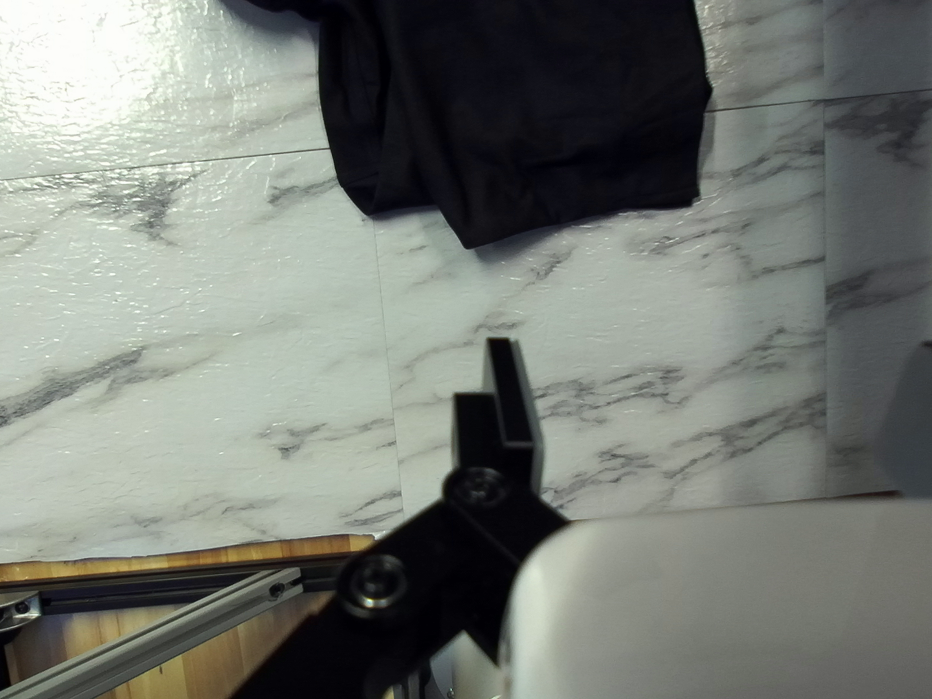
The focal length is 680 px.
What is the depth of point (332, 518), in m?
0.49
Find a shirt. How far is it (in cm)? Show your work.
Pixel: (543, 117)
Endpoints: (324, 123), (703, 123)
Apparent size = 703 − 324 = 379 px
Physical size ≈ 24.8 cm
Depth = focal length × physical size / apparent size = 680 × 24.8 / 379 = 44.5 cm
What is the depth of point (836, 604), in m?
0.07
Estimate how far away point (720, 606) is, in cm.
6.8
